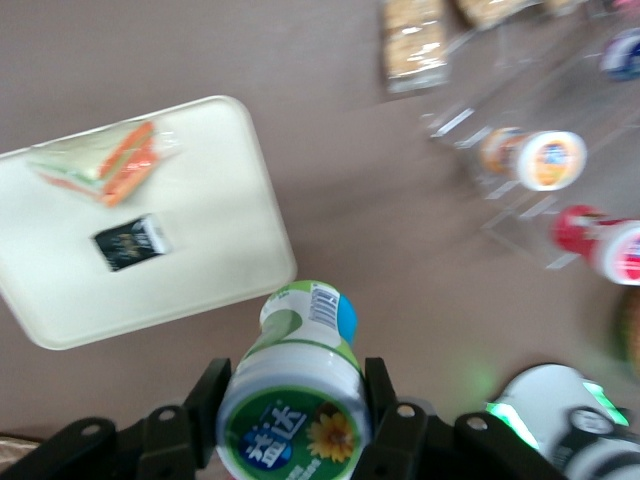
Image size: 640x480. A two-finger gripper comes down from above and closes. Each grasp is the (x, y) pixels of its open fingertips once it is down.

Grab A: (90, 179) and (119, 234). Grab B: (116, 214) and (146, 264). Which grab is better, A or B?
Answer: B

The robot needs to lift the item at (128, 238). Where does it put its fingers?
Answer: [[120, 214], [147, 264]]

